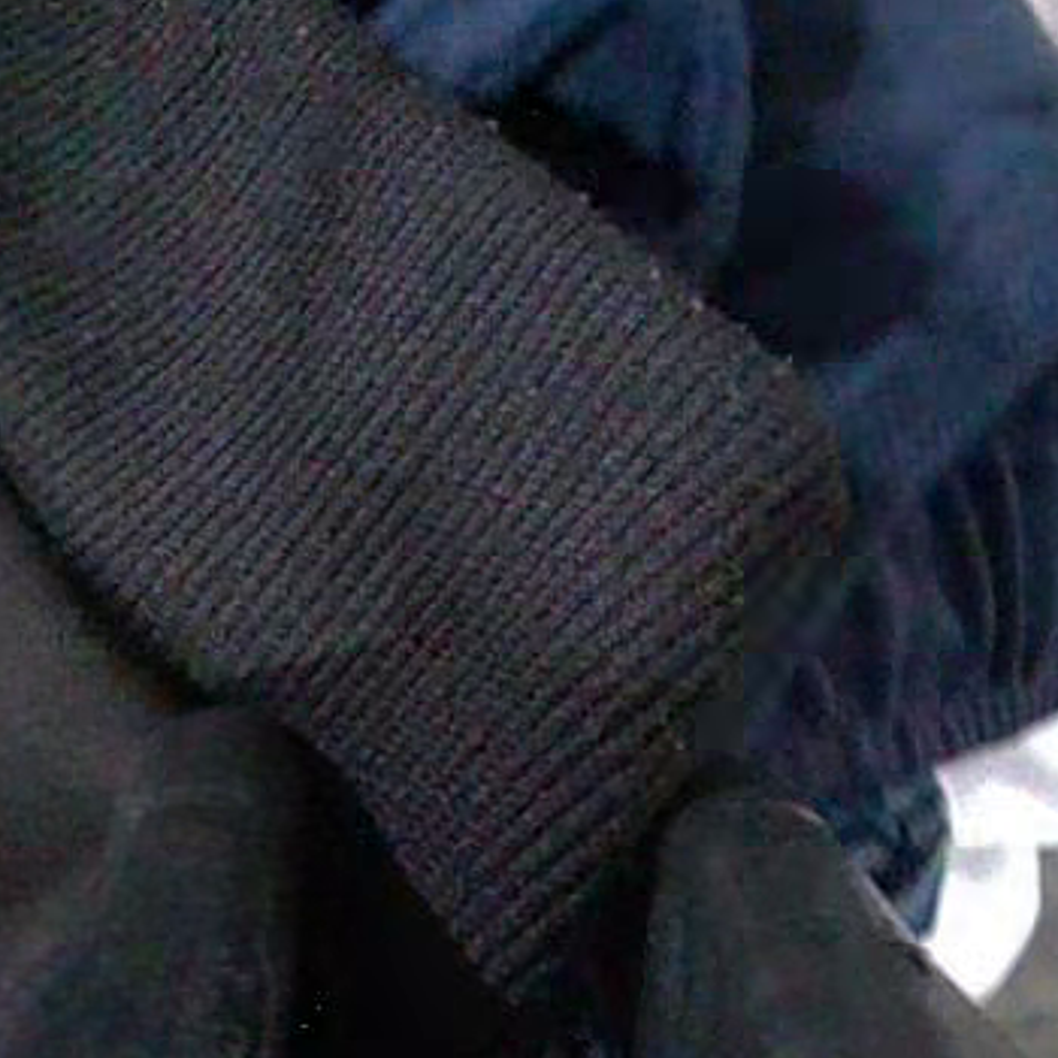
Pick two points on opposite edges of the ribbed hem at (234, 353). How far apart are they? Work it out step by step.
True size ≈ 4.8 cm
Endpoints: (54, 541), (463, 117)
Apparent size = √((463 - 54)² + (541 - 117)²) = 589 px
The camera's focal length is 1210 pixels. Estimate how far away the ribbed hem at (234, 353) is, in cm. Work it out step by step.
Depth = focal length × true size / apparent size = 1210 × 4.8 / 589 = 9.9 cm
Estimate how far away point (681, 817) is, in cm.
8.0
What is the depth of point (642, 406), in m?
0.088
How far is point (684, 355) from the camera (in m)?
0.090
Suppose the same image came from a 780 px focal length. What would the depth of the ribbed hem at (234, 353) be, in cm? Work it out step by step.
Depth = focal length × true size / apparent size = 780 × 4.8 / 589 = 6.4 cm
